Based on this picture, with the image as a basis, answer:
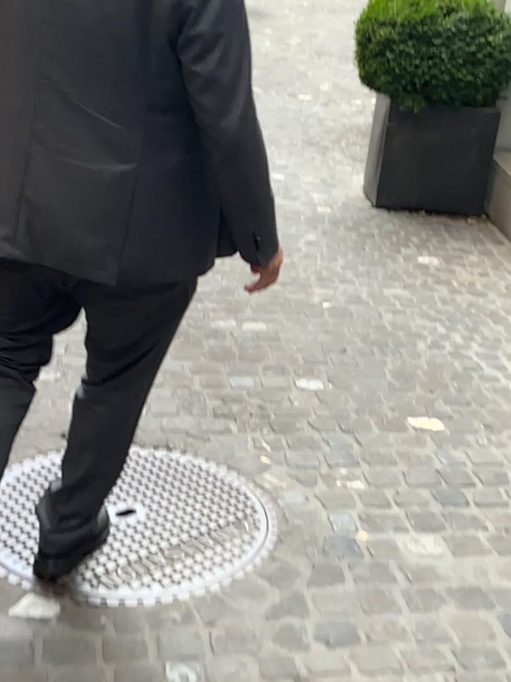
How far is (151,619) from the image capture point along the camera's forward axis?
218cm

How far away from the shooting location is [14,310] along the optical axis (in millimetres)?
2025

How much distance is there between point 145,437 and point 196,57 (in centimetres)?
147

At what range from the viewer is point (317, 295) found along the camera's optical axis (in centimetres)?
417

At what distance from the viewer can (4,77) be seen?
1.72m

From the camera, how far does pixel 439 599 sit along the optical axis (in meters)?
2.31

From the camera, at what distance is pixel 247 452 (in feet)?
9.61

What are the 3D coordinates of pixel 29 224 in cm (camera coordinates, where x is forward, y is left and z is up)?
(180, 38, 19)

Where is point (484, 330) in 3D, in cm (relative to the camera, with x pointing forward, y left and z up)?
(402, -87, 4)

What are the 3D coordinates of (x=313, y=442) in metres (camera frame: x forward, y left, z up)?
(3.01, -0.16, -0.28)

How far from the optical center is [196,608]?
2.22 meters

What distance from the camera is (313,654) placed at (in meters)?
2.11

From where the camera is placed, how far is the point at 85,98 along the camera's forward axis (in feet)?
5.63
